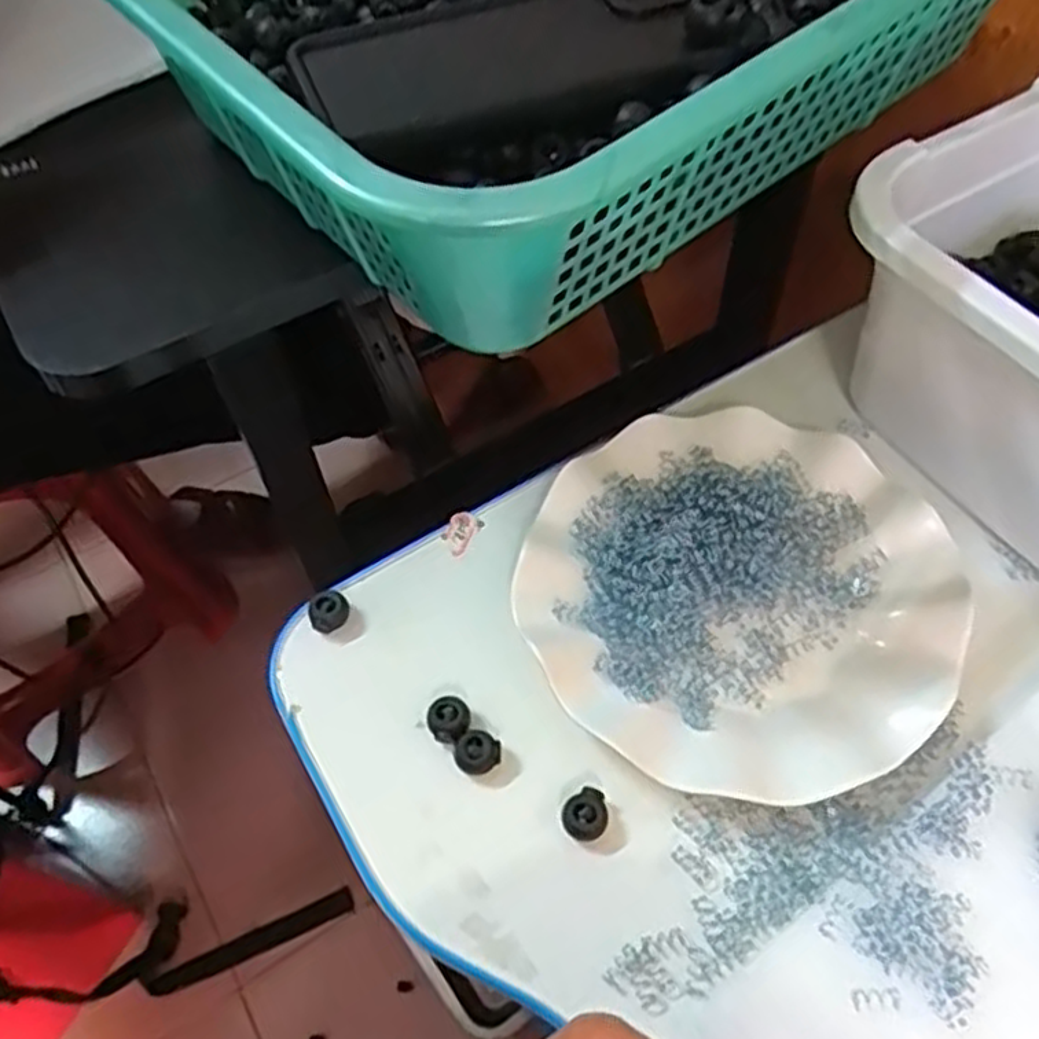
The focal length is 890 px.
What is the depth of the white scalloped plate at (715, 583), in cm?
39.4
